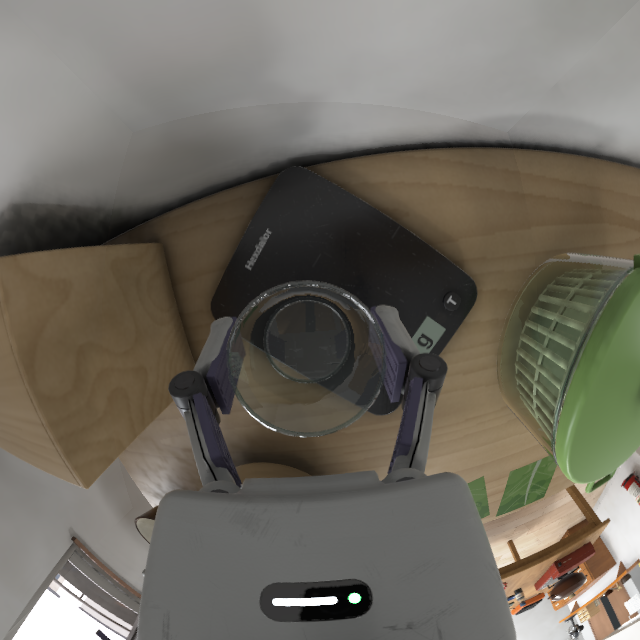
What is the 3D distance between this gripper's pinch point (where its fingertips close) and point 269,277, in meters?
0.128

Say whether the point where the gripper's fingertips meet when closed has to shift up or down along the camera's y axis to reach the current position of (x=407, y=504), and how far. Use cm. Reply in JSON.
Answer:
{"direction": "down", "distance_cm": 2.6}

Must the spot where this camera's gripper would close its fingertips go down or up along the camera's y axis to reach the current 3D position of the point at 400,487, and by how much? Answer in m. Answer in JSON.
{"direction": "down", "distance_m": 0.024}

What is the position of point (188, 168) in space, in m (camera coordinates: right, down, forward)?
(-0.106, -0.122, 0.184)

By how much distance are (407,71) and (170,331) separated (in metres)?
0.297

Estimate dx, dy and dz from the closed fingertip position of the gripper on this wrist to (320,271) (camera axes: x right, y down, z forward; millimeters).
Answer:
(7, -54, 107)

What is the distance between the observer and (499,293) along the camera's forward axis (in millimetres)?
249

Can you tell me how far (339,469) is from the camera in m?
0.321

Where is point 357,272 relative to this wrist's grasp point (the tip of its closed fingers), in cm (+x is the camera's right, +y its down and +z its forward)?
(4.0, -5.3, 10.4)

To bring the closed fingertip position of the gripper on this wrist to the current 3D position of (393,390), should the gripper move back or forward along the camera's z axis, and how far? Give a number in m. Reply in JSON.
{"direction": "back", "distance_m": 0.025}

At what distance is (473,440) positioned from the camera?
0.973 feet

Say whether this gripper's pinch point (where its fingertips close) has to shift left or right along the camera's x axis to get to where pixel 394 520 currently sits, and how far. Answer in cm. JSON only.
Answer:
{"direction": "right", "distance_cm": 2.1}

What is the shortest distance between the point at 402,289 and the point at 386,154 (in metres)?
0.131

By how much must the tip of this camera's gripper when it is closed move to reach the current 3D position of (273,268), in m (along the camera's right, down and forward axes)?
(-0.035, -0.057, 0.109)

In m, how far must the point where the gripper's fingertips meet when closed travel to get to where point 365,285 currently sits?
0.124

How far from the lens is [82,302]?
0.151 metres

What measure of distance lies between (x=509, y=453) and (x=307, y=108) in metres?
0.456

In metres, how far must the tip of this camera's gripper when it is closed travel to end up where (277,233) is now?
0.137

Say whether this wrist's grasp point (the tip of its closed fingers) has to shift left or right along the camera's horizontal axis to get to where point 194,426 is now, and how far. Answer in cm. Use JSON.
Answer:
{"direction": "left", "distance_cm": 3.4}

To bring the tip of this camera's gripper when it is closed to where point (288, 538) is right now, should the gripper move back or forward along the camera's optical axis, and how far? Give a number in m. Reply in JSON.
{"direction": "back", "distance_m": 0.096}
